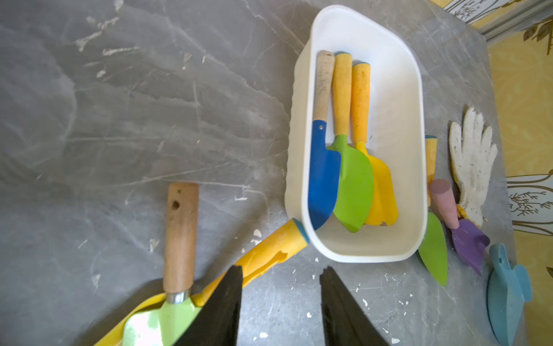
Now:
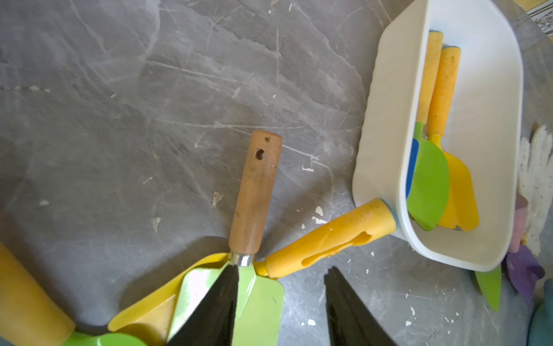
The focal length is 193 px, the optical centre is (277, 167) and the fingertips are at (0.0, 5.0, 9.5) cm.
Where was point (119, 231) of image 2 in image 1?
[60, 295]
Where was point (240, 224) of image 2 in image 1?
[168, 268]
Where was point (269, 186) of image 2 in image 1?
[189, 229]
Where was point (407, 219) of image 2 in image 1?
[313, 234]
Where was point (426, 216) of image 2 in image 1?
[353, 218]
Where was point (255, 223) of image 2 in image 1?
[180, 264]
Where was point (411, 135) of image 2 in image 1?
[307, 162]
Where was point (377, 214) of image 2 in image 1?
[289, 234]
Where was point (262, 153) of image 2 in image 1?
[177, 204]
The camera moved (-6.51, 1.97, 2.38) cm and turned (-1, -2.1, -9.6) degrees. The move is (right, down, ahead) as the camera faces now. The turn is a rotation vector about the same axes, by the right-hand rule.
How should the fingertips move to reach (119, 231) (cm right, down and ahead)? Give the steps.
Same point in image 1: (60, 295)
Lens distortion: small
Corrected for the turn = (60, 295) rotated by (1, 2.1, 9.6) degrees = (60, 250)
Shift in x = 60 - 119 = -59 px
Pixels from centre = 60 - 277 = -217 px
Depth = (focal length * move right - pixels from centre * move ahead) / shift = (193 * (-6.51) - (-217) * 2.38) / (-59) = (-1256.43 - (-516.46)) / (-59) = -739.97 / (-59) = 12.5 cm
Right of the camera: about -10.2 cm
Down from the camera: about 3.9 cm
Offset = (right, down, depth) - fingertips = (-10.2, 3.9, 12.5) - (0.0, 5.0, 9.5) = (-10.2, -1.1, 3.0) cm
If I closed now, would that point be between the fingertips? no
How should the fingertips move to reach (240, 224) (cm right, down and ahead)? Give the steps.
Same point in image 1: (168, 268)
Lens distortion: small
Corrected for the turn = (168, 268) rotated by (1, 2.1, 9.6) degrees = (163, 243)
Shift in x = 163 - 240 = -77 px
Pixels from centre = 163 - 277 = -114 px
Depth = (focal length * move right - pixels from centre * move ahead) / shift = (193 * (-6.51) - (-114) * 2.38) / (-77) = (-1256.43 - (-271.32)) / (-77) = -985.11 / (-77) = 12.8 cm
Right of the camera: about -2.4 cm
Down from the camera: about 3.5 cm
Offset = (right, down, depth) - fingertips = (-2.4, 3.5, 12.8) - (0.0, 5.0, 9.5) = (-2.4, -1.5, 3.3) cm
If I closed now, would that point be between the fingertips? no
